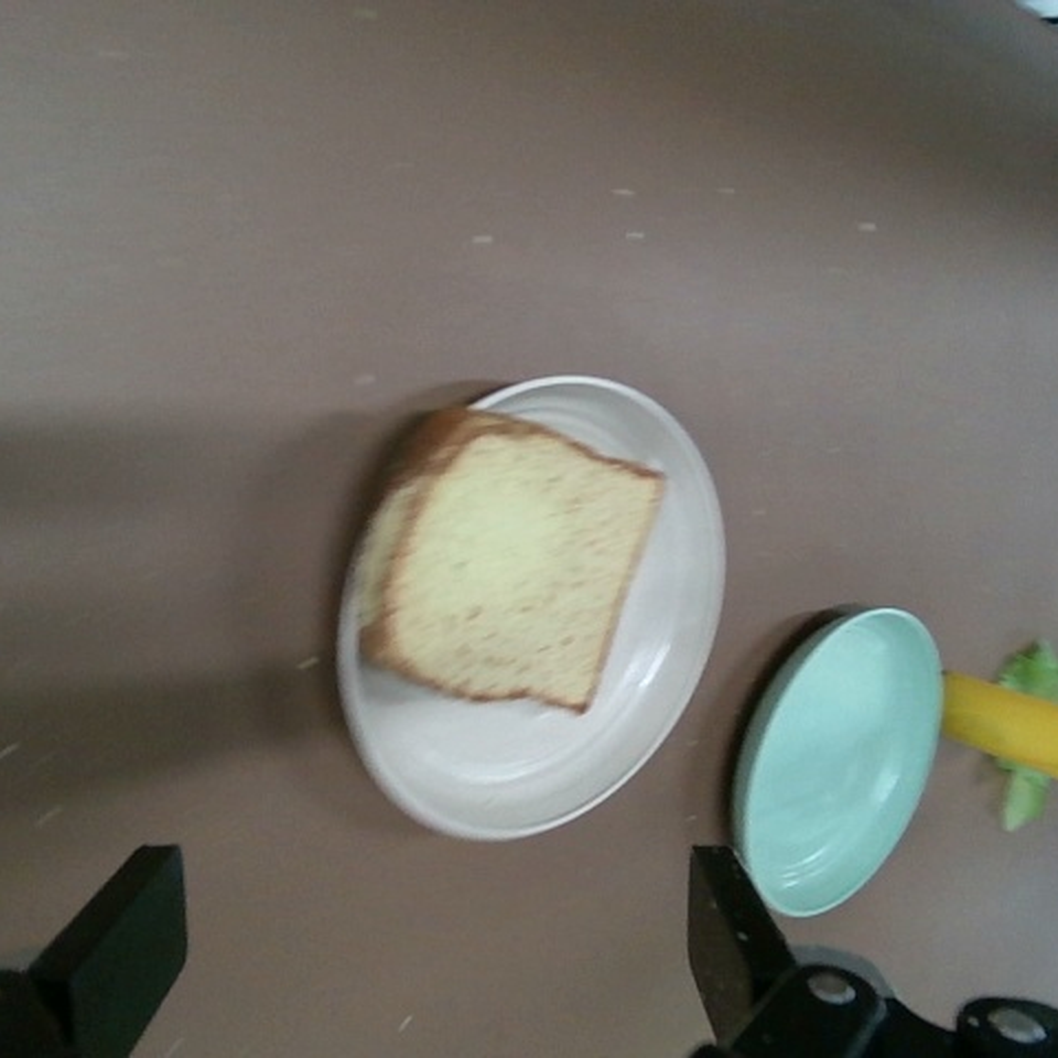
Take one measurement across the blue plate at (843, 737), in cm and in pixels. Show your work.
Actual size ≈ 19.9 cm
Opposite edges: (784, 913), (885, 610)
Size in pixels = sqrt((885 - 784)^2 + (913 - 610)^2) = 319 px
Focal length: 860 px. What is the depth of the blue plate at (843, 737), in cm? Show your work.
Distance = focal length * actual size / size in pixels = 860 * 19.9 / 319 = 53.6 cm
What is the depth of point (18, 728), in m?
0.27
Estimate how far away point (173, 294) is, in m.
0.27
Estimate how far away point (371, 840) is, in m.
0.36
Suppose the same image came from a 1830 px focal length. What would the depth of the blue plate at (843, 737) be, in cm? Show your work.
Distance = focal length * actual size / size in pixels = 1830 * 19.9 / 319 = 114.2 cm
